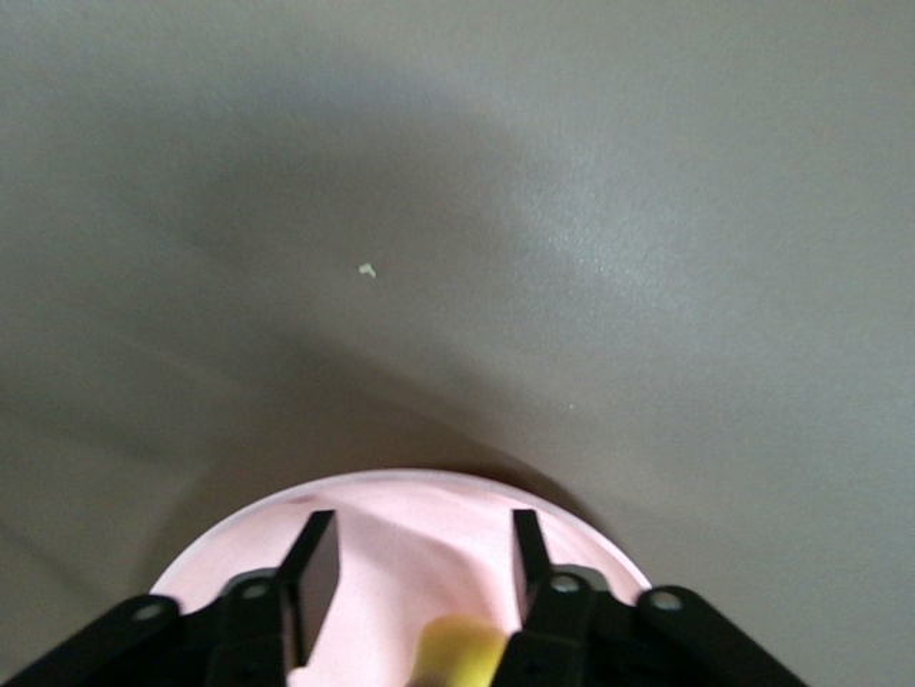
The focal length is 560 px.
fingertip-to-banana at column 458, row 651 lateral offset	right: 1 centimeter
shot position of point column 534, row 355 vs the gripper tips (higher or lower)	higher
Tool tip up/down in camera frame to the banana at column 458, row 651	down
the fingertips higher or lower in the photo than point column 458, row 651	higher
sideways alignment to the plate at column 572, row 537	right: 5 centimeters
